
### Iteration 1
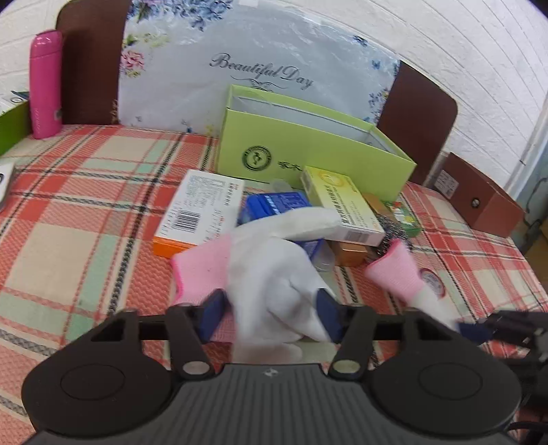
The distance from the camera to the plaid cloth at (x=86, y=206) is 21.4 cm.
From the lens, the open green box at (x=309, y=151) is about 30.2 cm away.
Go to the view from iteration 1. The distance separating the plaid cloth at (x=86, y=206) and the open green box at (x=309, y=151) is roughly 26.6 cm.
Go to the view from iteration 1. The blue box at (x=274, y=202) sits 21.3 cm from the camera.

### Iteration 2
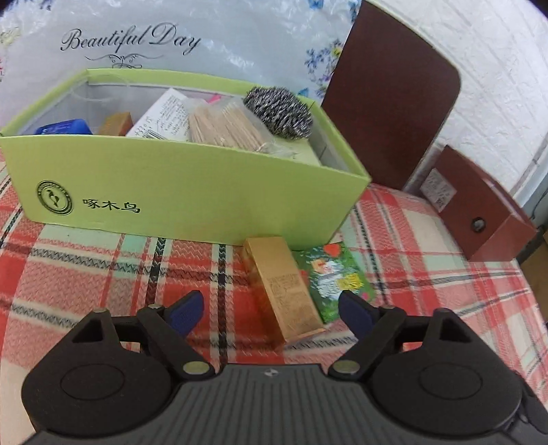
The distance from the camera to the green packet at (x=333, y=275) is 20.0 cm.
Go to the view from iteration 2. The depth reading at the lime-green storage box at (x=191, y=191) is 15.9 cm.
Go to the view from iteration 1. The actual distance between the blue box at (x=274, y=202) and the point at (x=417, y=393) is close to 18.3 cm.
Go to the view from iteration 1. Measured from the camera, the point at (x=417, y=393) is 4.3 cm away.
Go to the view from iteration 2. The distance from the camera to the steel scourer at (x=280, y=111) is 20.2 cm.
